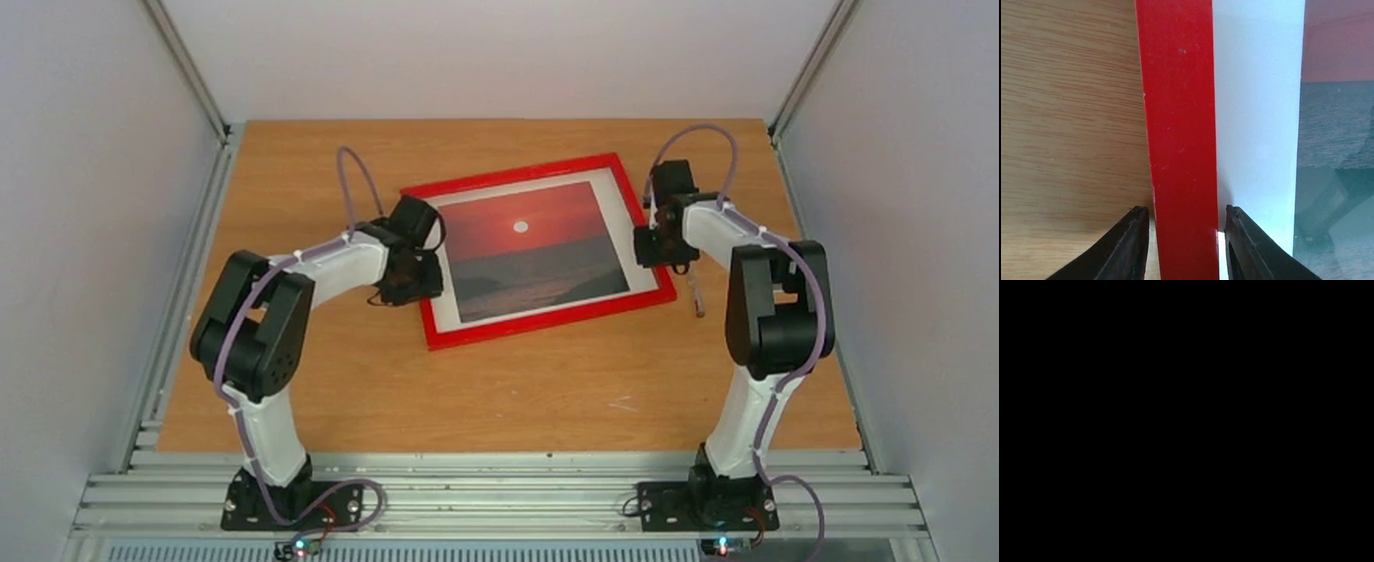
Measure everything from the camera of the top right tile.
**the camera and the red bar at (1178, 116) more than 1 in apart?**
yep

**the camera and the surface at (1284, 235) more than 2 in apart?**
yep

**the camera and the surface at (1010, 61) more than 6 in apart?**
nope

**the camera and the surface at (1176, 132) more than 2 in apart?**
yep

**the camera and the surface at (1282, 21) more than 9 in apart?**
nope

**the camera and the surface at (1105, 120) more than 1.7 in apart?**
yep

